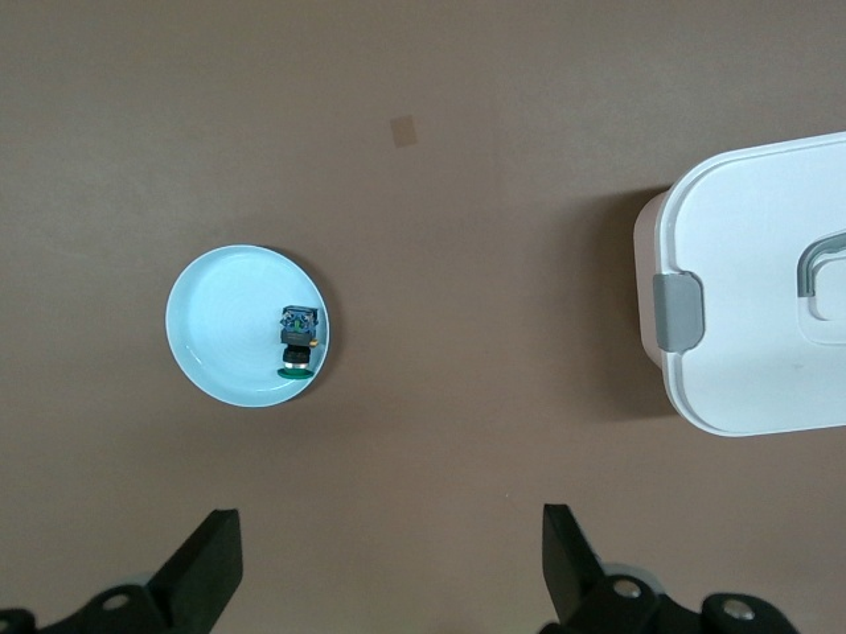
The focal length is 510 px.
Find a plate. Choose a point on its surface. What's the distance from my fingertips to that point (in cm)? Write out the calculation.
Where the fingertips would meet: at (395, 516), depth: about 16.4 cm
Plate: at (228, 300), depth: about 58.3 cm
Ahead = object depth - fingertip depth = 58.3 - 16.4 = 41.9 cm
Right of the fingertips: about -21.7 cm
Down from the fingertips: about -8.8 cm
Straight-line distance = sqrt(ahead^2 + right^2 + down^2) = sqrt(41.9^2 + (-21.7)^2 + (-8.8)^2) = 48.0 cm
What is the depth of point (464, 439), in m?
0.601
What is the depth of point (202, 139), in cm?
55.0
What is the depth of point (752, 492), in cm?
59.8
